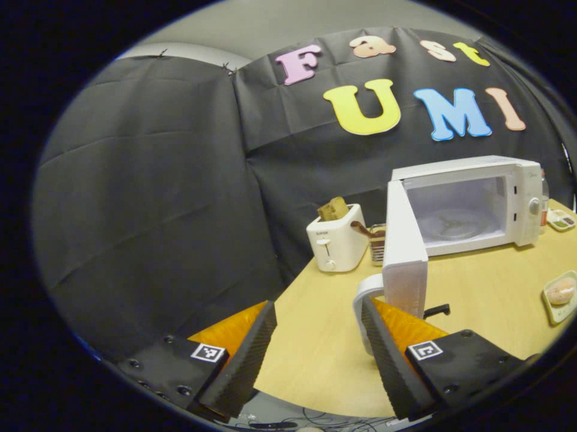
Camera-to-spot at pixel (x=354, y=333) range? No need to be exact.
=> 31 centimetres
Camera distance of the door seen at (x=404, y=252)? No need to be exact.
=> 14 centimetres
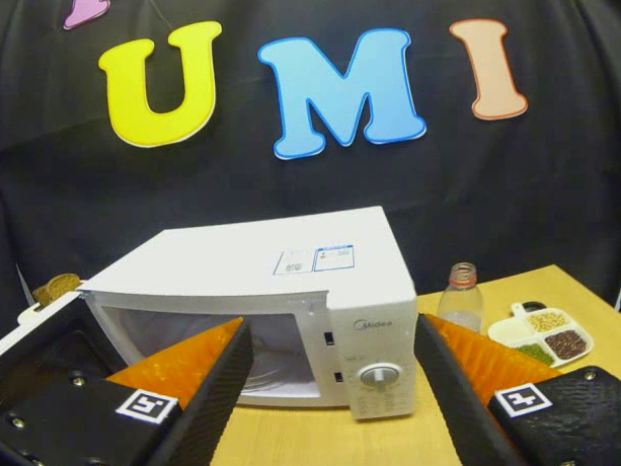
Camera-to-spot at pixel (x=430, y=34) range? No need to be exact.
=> 59 centimetres
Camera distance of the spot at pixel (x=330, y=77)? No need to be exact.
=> 64 centimetres
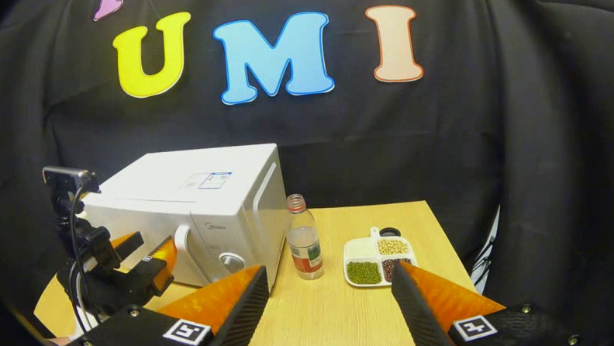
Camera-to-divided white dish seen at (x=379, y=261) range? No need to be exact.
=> 49 centimetres
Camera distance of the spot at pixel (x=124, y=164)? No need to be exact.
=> 79 centimetres
